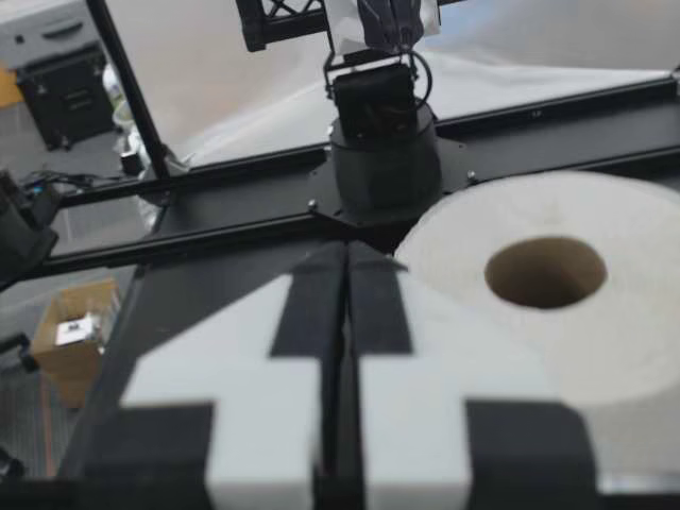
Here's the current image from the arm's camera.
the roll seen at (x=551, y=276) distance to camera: 29.1 cm.
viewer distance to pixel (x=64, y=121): 348.9 cm.
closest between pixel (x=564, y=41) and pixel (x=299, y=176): Pixel (x=299, y=176).
